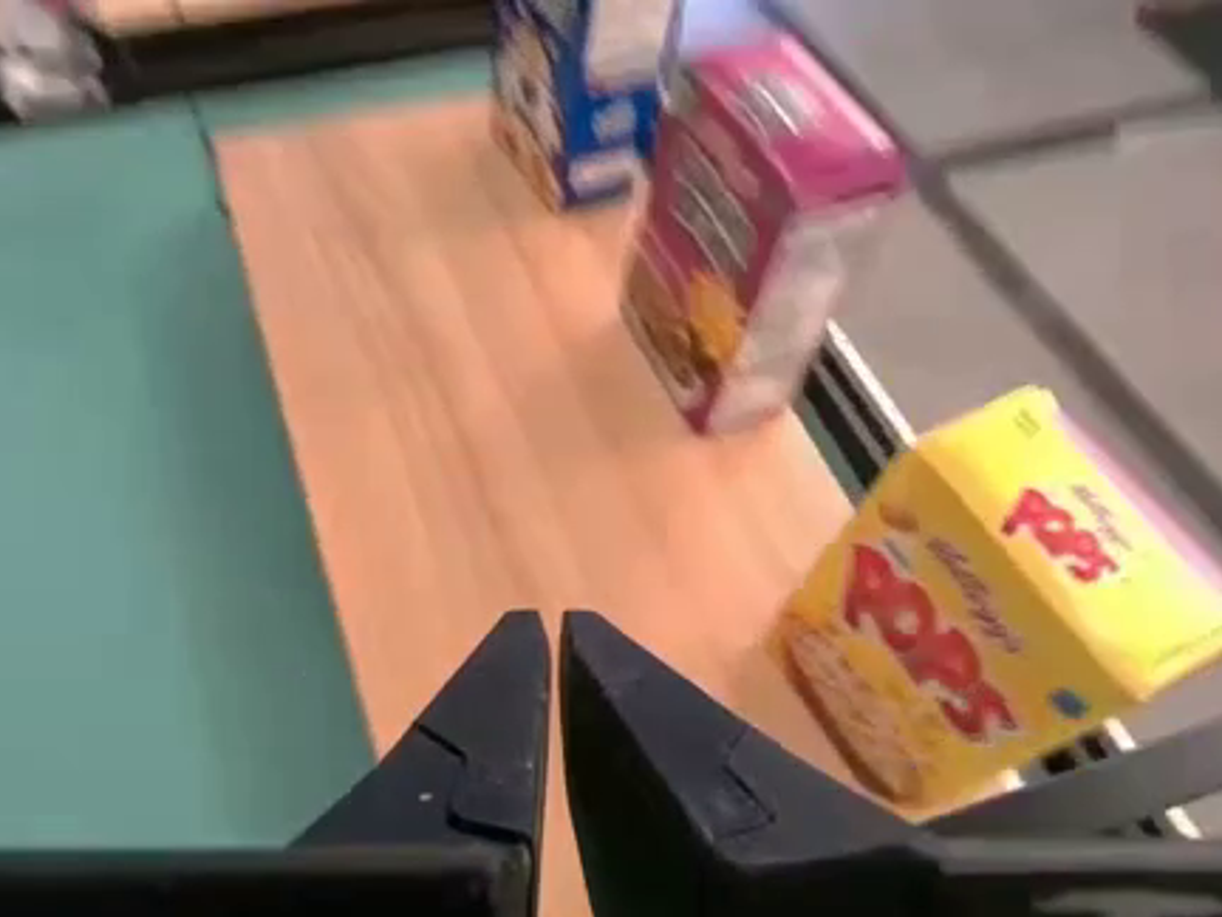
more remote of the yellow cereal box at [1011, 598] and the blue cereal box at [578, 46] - The blue cereal box
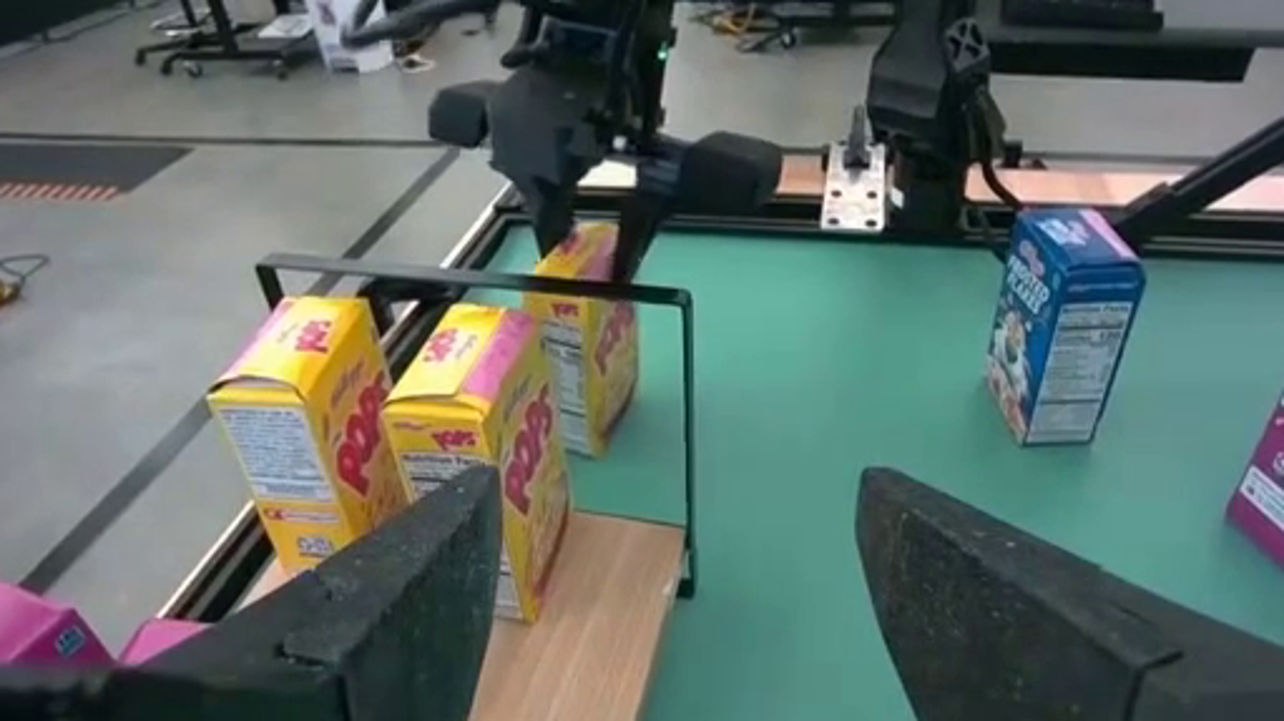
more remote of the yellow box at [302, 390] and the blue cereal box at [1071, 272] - The blue cereal box
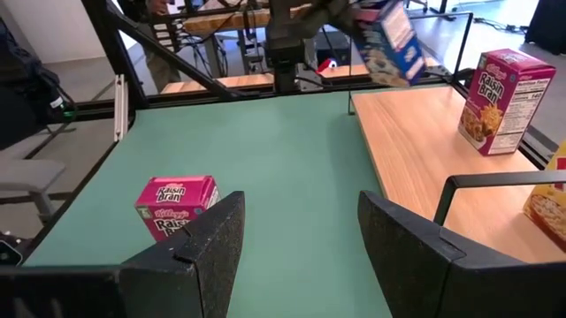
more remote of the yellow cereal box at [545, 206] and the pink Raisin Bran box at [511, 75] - The pink Raisin Bran box
